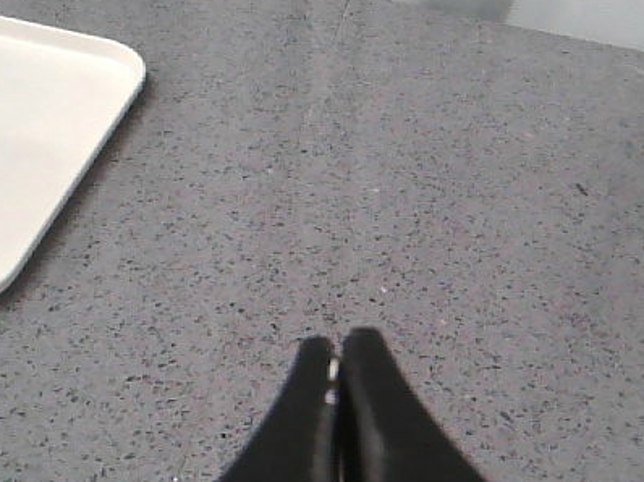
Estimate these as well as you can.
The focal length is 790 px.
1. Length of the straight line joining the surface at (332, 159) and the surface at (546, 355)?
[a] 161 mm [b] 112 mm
a
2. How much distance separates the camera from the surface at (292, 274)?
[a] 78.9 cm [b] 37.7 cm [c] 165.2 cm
b
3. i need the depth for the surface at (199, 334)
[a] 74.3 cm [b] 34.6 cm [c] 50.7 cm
b
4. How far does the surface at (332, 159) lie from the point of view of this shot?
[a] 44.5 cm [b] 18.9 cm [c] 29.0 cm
a
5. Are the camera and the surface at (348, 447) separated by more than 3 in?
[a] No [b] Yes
b
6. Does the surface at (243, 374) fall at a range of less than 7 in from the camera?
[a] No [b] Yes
a
